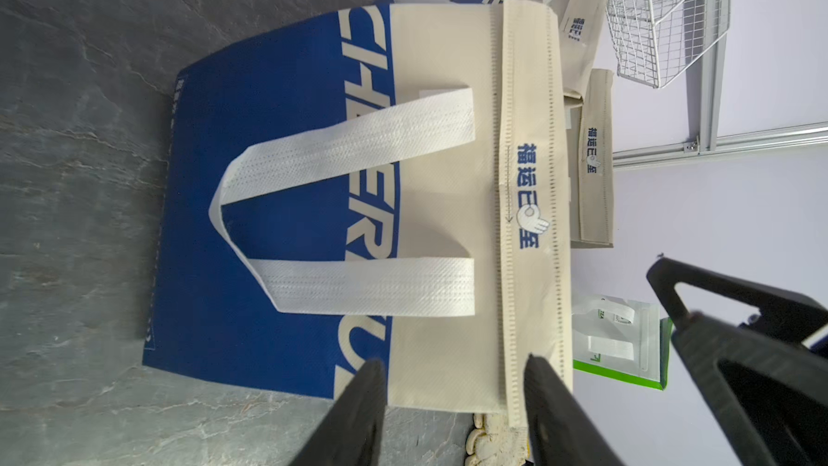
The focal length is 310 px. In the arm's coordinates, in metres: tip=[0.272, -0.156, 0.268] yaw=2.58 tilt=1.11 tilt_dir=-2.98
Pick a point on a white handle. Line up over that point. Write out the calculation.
White handle: pixel (424, 287)
Spot straight below the gripper: (237, 323)
Offset right in the image ≈ 0.029 m
Offset up in the image ≈ 0.020 m
Image right, in the arm's axes = (cos(yaw), sin(yaw)) = (cos(2.58), sin(2.58)) = (-0.846, 0.533)
Image up, in the arm's axes = (-sin(yaw), cos(yaw)) = (-0.533, -0.846)
Move = offset right · image right + offset up · image up = 0.029 · (-0.846, 0.533) + 0.020 · (-0.533, -0.846) = (-0.035, -0.001) m
Target = tip + move = (0.272, -0.156) + (-0.035, -0.001) = (0.237, -0.157) m
Length of the move = √((-0.035)² + (-0.001)²) = 0.035 m
Already lined up (within 0.02 m)? 0.035 ≥ 0.02, so no
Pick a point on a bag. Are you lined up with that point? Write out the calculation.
Bag: pixel (357, 204)
Spot straight below the gripper: (237, 323)
Offset right in the image ≈ 0.019 m
Offset up in the image ≈ 0.058 m
Image right, in the arm's axes = (cos(yaw), sin(yaw)) = (cos(2.58), sin(2.58)) = (-0.846, 0.533)
Image up, in the arm's axes = (-sin(yaw), cos(yaw)) = (-0.533, -0.846)
Move = offset right · image right + offset up · image up = 0.019 · (-0.846, 0.533) + 0.058 · (-0.533, -0.846) = (-0.047, -0.039) m
Target = tip + move = (0.272, -0.156) + (-0.047, -0.039) = (0.225, -0.195) m
Length of the move = √((-0.047)² + (-0.039)²) = 0.061 m
Lined up (within 0.02 m)? 0.061 ≥ 0.02, so no
